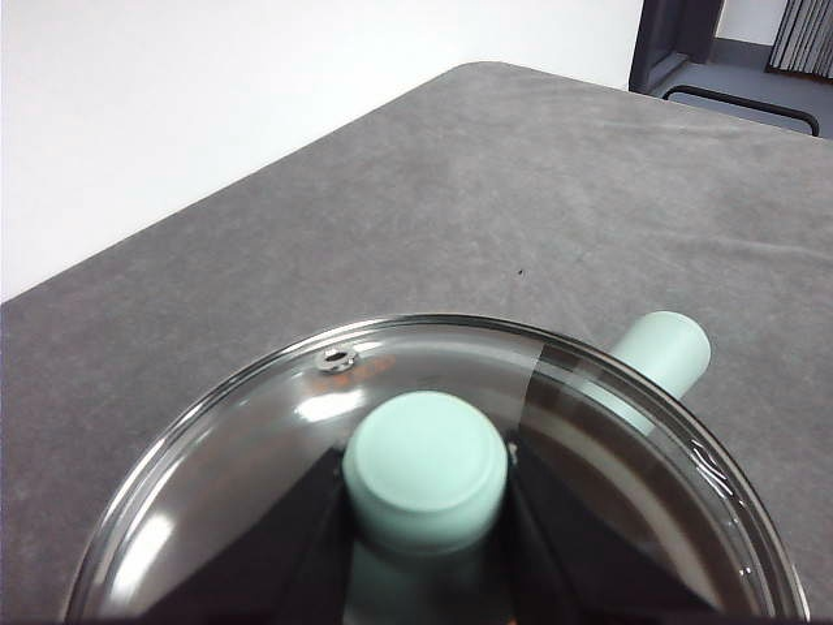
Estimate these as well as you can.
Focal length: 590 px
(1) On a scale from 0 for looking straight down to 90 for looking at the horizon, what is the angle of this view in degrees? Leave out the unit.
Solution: 48
